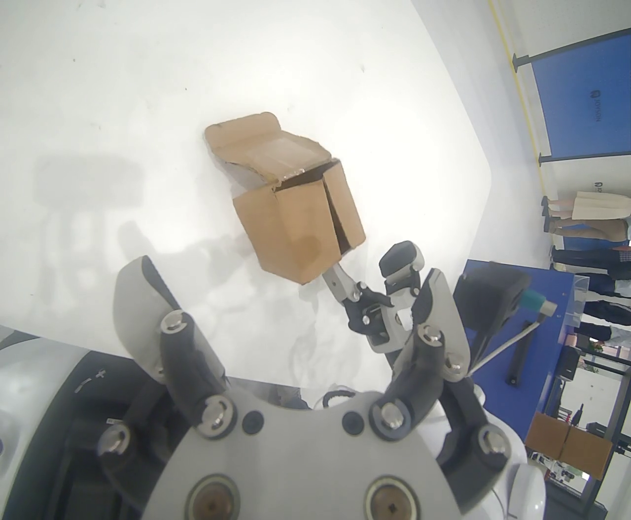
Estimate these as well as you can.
1. How far does the camera sit from pixel <220, 319>? In mm, please. Number only.
242
2. What's the distance to pixel <449, 337> from the camera position? In mm, please. Number only.
90
3. What's the depth to pixel <543, 177>? In mm, please. Number only.
2982
4. Which has the larger distance to the camera, pixel <436, 45> or pixel <480, 37>?
pixel <480, 37>
